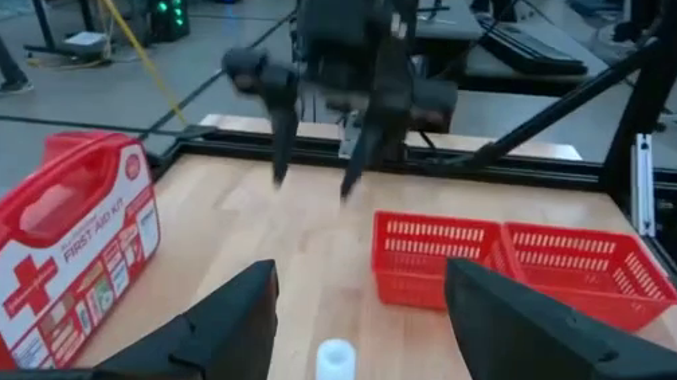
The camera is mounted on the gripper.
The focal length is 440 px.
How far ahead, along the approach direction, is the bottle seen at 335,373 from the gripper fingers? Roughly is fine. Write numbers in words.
Seven inches

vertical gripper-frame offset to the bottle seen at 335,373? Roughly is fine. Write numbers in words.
Eight inches down

